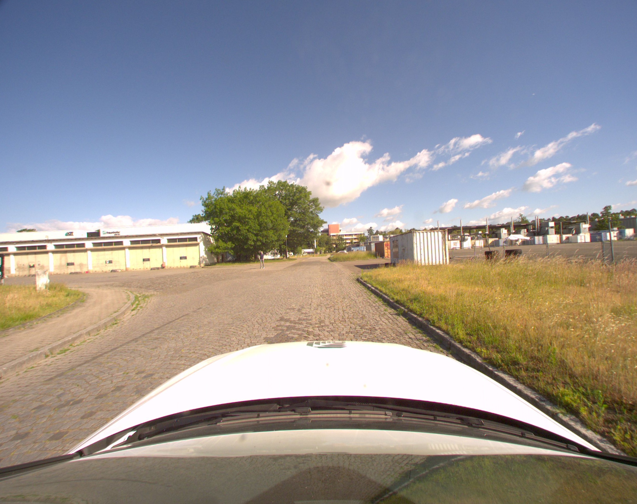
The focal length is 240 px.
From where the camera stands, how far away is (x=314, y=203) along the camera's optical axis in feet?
173

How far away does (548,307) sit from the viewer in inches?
158

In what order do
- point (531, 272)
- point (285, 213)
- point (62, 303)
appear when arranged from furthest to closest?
point (285, 213) → point (62, 303) → point (531, 272)

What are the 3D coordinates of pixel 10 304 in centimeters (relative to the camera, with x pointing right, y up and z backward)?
(-913, -155, -696)

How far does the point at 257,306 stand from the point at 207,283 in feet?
28.6

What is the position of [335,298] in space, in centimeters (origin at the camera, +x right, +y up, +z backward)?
(41, -154, -783)

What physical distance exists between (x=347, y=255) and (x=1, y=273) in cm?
3341

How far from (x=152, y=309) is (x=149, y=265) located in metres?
38.0

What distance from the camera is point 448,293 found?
5727 millimetres

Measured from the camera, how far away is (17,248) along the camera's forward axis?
126ft

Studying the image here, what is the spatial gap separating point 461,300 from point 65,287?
15.4 m

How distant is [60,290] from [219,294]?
21.3 ft

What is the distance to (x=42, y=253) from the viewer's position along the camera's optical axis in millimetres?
38322

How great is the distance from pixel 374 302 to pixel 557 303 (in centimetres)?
405

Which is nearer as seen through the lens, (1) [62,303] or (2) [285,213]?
(1) [62,303]

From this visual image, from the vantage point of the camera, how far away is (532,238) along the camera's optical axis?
72583 mm

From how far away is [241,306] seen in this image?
23.5 feet

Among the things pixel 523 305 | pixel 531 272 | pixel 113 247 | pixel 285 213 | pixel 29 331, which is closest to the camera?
pixel 523 305

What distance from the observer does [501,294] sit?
4911mm

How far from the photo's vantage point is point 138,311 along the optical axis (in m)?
7.83

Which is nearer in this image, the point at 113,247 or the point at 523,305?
the point at 523,305

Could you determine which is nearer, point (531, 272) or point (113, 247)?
point (531, 272)

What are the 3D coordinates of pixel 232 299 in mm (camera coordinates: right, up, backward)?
(-3210, -1712, -8485)
